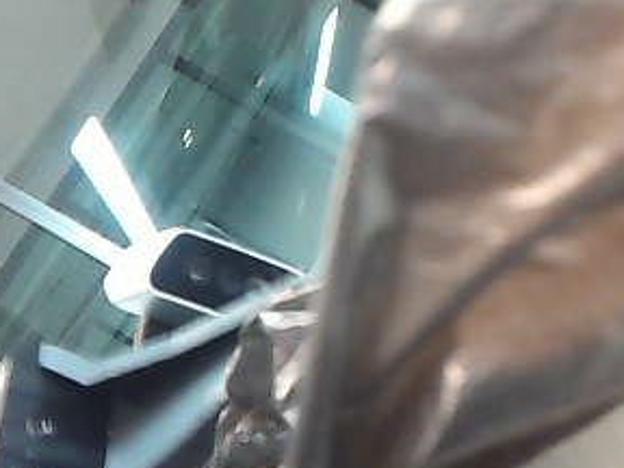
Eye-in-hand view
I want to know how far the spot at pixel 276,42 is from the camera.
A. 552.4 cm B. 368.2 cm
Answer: B
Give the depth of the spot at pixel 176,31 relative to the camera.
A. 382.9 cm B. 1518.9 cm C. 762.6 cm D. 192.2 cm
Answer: A
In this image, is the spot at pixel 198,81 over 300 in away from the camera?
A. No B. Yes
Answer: A
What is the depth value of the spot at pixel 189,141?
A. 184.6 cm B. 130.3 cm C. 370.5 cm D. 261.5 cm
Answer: C
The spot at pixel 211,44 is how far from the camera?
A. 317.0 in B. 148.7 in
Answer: B
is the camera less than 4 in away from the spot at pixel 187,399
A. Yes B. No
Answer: B
